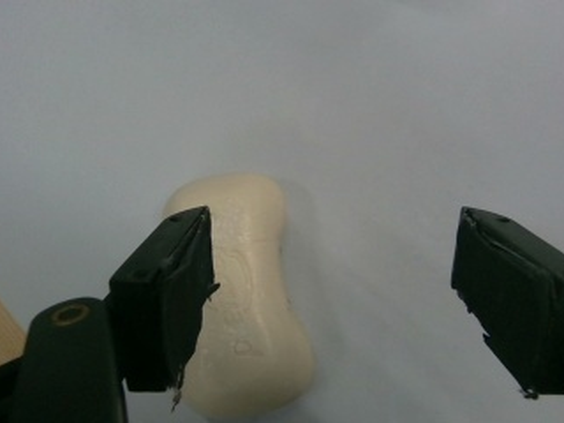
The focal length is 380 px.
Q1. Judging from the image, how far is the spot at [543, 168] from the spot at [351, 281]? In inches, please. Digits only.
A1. 4.2

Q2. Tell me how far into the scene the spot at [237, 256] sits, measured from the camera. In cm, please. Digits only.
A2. 14.3

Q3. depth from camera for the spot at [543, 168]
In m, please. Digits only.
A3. 0.175

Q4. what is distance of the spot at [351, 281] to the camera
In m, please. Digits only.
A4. 0.169

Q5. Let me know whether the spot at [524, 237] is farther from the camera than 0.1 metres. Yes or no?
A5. no

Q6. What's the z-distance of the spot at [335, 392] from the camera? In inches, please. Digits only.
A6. 6.3

